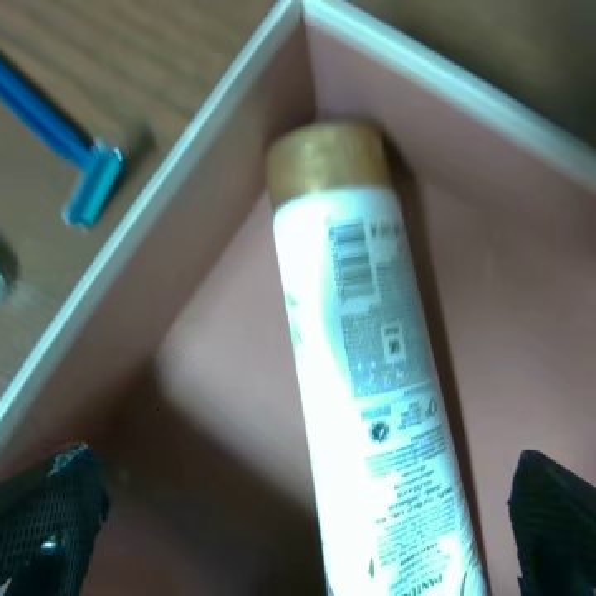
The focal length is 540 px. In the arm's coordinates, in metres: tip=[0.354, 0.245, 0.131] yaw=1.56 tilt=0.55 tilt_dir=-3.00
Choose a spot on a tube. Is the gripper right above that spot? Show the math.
Tube: at (391, 497)
Spot straight below the gripper: (325, 426)
Gap right in the picture ≈ 0.022 m
Gap up in the picture ≈ -0.025 m
Picture right, in the arm's axes = (cos(yaw), sin(yaw)) = (cos(1.56), sin(1.56)) = (0.011, 1.000)
Picture up, in the arm's axes = (-sin(yaw), cos(yaw)) = (-1.000, 0.011)
Move = gap right * picture right + gap up * picture up = 0.022 * (0.011, 1.000) + (-0.025) * (-1.000, 0.011) = (0.025, 0.022) m
Target = tip + move = (0.354, 0.245) + (0.025, 0.022) = (0.379, 0.267) m
Distance to move = sqrt(0.025^2 + 0.022^2) = 0.033 m
Lined up (within 0.02 m)? 0.033 >= 0.02, so no
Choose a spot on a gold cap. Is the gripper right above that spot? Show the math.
Gold cap: at (328, 156)
Spot straight below the gripper: (325, 426)
Gap right in the picture ≈ 0.001 m
Gap up in the picture ≈ 0.096 m
Picture right, in the arm's axes = (cos(yaw), sin(yaw)) = (cos(1.56), sin(1.56)) = (0.011, 1.000)
Picture up, in the arm's axes = (-sin(yaw), cos(yaw)) = (-1.000, 0.011)
Move = gap right * picture right + gap up * picture up = 0.001 * (0.011, 1.000) + 0.096 * (-1.000, 0.011) = (-0.096, 0.002) m
Target = tip + move = (0.354, 0.245) + (-0.096, 0.002) = (0.258, 0.247) m
Distance to move = sqrt((-0.096)^2 + 0.002^2) = 0.096 m
Lined up (within 0.02 m)? 0.096 >= 0.02, so no
